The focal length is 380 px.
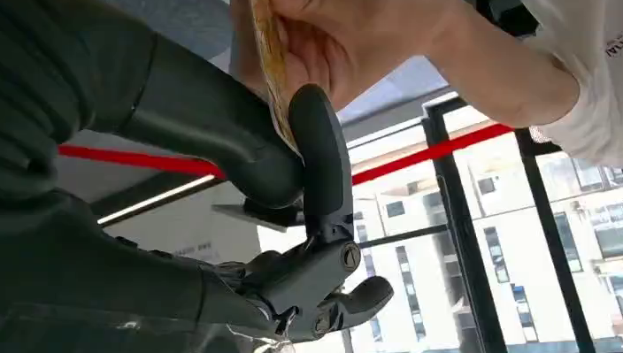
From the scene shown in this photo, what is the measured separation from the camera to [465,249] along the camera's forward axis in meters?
3.070

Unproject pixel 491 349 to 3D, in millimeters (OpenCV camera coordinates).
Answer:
(1404, 1345, 2875)

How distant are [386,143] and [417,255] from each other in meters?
1.102

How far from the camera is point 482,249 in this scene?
10.041 feet

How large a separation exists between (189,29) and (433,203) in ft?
8.116

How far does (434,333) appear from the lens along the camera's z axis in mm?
3262

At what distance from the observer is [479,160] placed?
10.436 feet

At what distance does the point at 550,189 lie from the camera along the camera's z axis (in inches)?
111.53

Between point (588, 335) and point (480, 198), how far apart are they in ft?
4.005

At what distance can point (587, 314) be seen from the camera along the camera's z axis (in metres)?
2.604

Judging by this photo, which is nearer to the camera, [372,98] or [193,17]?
[193,17]

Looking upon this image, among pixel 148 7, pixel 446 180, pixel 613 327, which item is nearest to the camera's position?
pixel 148 7

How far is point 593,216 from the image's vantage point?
2668 millimetres

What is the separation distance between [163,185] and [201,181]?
477 mm

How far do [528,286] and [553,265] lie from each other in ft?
0.784

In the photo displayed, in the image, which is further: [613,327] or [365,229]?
[365,229]

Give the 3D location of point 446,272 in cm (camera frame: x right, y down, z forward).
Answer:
(117.4, 83.2, 326.0)

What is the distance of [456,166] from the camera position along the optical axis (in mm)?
3232

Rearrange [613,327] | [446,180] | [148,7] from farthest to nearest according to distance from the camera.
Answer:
[446,180] > [613,327] > [148,7]

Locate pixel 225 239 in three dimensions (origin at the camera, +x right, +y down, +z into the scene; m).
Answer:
(-0.734, 0.538, 3.281)

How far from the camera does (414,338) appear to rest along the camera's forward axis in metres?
3.353

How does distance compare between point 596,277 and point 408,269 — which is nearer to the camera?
point 596,277

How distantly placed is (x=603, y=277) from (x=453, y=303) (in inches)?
43.75
